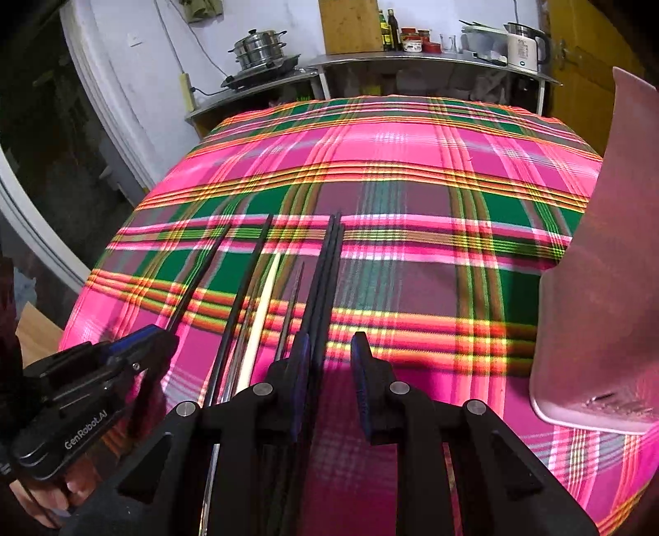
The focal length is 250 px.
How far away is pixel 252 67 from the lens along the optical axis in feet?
2.868

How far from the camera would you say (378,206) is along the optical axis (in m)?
0.180

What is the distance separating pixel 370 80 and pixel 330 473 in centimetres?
147.6

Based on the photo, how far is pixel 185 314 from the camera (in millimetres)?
167

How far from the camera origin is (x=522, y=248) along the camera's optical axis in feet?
0.442

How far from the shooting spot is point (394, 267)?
14.9 centimetres

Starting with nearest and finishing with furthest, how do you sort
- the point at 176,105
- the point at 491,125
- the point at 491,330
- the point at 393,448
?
the point at 393,448 → the point at 491,330 → the point at 491,125 → the point at 176,105

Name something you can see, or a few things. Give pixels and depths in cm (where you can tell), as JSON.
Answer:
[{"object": "pink plastic holder", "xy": [597, 289]}, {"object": "white kettle", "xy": [523, 48]}, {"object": "cream chopstick", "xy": [264, 305], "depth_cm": 15.4}]

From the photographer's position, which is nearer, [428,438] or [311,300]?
[428,438]

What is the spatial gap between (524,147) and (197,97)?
58.06 inches

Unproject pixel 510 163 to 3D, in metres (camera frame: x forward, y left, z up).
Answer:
(0.186, -0.184, 0.114)

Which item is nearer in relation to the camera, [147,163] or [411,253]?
[411,253]

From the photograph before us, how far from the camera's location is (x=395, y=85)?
1.019 metres

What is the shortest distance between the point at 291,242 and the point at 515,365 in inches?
6.45

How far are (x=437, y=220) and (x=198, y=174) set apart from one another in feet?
1.045

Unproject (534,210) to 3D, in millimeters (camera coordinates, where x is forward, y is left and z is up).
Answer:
(148, -167, 53)

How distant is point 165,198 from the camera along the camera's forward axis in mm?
298

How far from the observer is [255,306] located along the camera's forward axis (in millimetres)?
156
